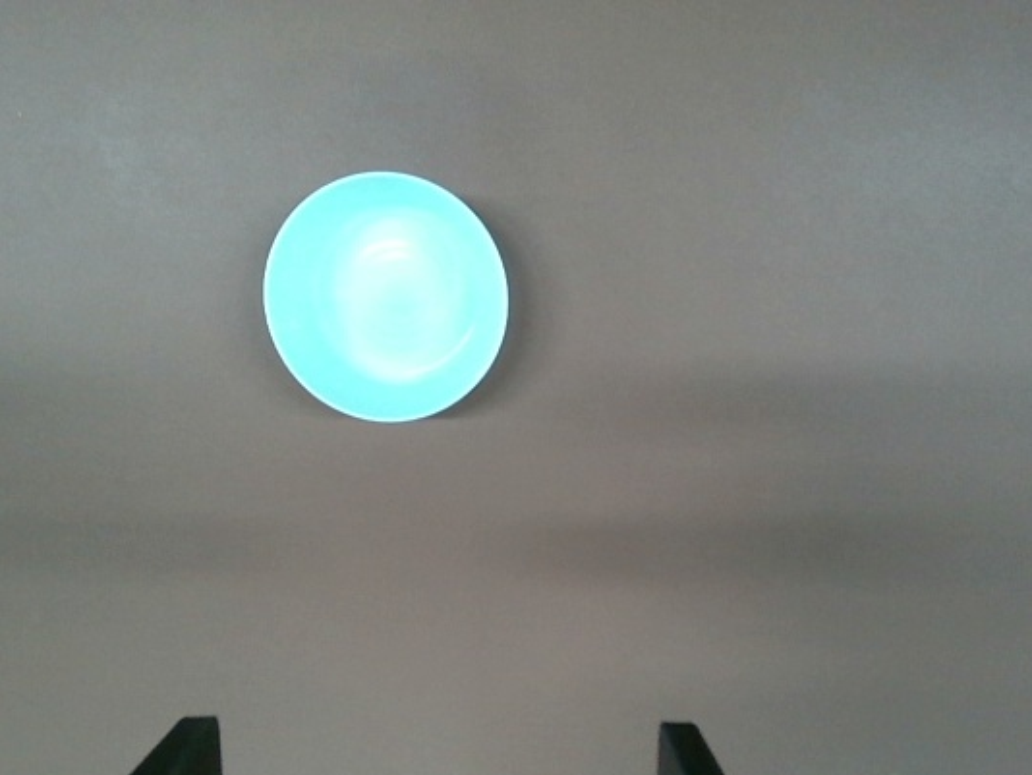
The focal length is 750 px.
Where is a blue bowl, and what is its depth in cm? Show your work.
Location: (385, 285)
Opposite edges: (386, 172), (386, 420)
Apparent size = 420 - 172 = 248 px
Real size ~ 12.1 cm
Depth = focal length * real size / apparent size = 750 * 12.1 / 248 = 36.6 cm
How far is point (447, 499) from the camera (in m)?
0.437
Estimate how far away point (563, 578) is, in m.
0.449
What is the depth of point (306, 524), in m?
0.444
